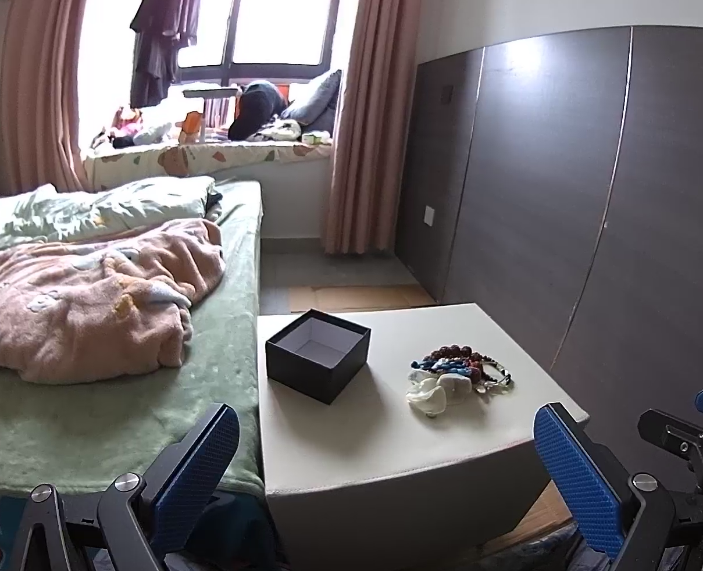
Question: Need to know the nearer one: pixel <475, 474> or pixel <419, 320>.
Answer: pixel <475, 474>

Question: If you stretched a string from pixel <475, 474> straight to pixel <158, 277>, how long would it be (meters)?
Answer: approximately 0.60 m

Question: Need the closer of pixel <324, 75> and pixel <158, 277> to the camera.
Answer: pixel <158, 277>

Question: Which is closer to where the photo was taken from, pixel <335, 458> or pixel <510, 261>?
Answer: pixel <335, 458>

Question: For this image, determine the depth of pixel <620, 450>. (in meters)
Answer: approximately 0.62 m

Question: Say how far pixel <620, 450> is from pixel <335, 458>. (in meters)
Answer: approximately 0.76 m

Question: In the actual world, pixel <324, 75> is how far from pixel <419, 320> (meters)?
Answer: approximately 2.02 m

